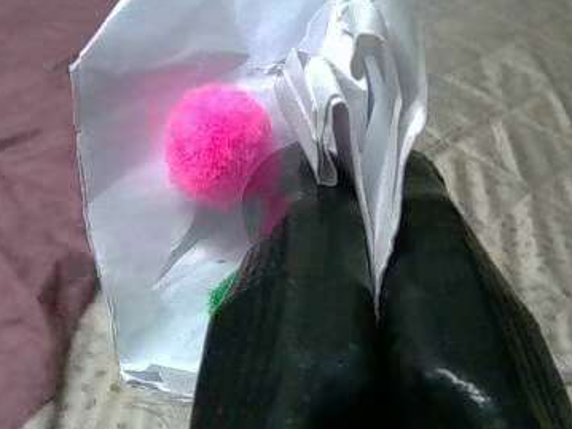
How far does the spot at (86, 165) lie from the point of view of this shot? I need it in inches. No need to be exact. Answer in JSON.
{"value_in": 4}

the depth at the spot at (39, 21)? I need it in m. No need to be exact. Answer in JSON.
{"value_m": 0.81}

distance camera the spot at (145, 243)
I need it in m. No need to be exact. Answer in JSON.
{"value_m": 0.11}

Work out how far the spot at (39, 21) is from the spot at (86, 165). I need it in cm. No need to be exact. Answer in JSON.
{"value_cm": 79}

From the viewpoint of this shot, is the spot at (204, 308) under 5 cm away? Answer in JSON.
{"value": false}

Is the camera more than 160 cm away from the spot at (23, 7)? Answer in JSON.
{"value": false}

